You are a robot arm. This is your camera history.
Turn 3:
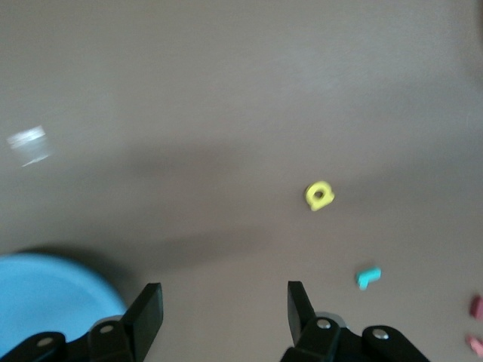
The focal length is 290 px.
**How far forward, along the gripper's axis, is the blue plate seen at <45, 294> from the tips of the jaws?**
about 14.3 cm

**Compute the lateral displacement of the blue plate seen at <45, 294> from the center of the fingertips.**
left by 20.4 cm

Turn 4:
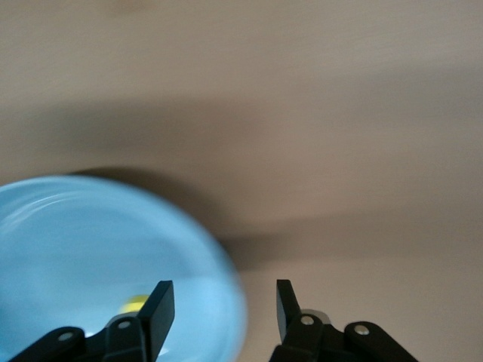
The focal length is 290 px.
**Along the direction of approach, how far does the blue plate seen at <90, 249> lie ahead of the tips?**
about 3.5 cm

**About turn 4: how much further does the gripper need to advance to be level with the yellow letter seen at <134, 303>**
about 4.6 cm

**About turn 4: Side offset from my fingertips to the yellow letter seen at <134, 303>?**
left by 7.0 cm

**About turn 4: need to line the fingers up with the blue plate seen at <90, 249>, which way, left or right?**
left

